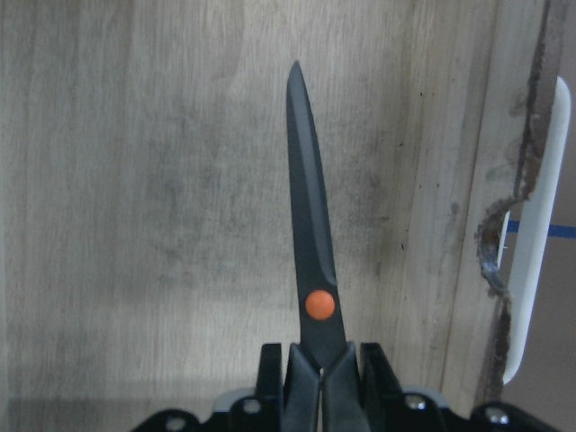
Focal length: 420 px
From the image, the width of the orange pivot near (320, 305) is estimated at 1.0 cm.
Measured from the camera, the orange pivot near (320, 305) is 14.2 cm away.
